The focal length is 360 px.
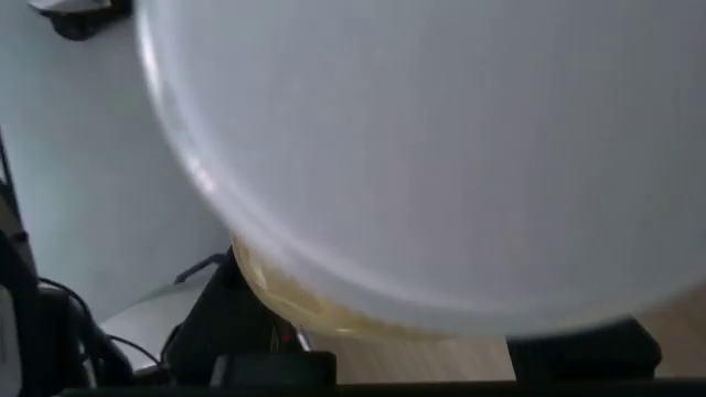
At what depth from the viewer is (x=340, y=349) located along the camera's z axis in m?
0.36

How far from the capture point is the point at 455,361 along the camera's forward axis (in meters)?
0.34

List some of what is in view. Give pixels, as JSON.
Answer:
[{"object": "bottle", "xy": [441, 143]}]

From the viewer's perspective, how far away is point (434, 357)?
0.34 meters

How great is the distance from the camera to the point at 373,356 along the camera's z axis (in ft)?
1.15

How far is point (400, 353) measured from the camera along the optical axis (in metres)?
0.35

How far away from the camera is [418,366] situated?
34.1cm
